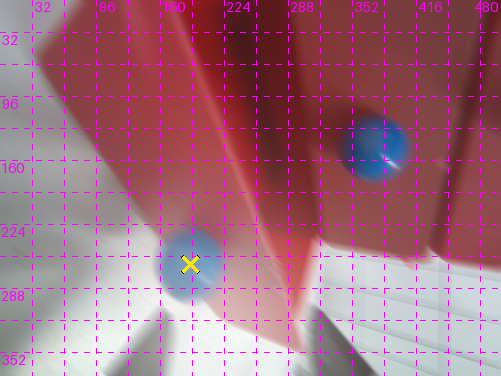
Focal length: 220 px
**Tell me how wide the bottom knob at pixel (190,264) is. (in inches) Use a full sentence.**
For the bottom knob at pixel (190,264), the width is 1.1 inches.

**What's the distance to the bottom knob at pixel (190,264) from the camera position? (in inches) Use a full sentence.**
Along the camera's viewing axis, the bottom knob at pixel (190,264) is 3.5 inches out.

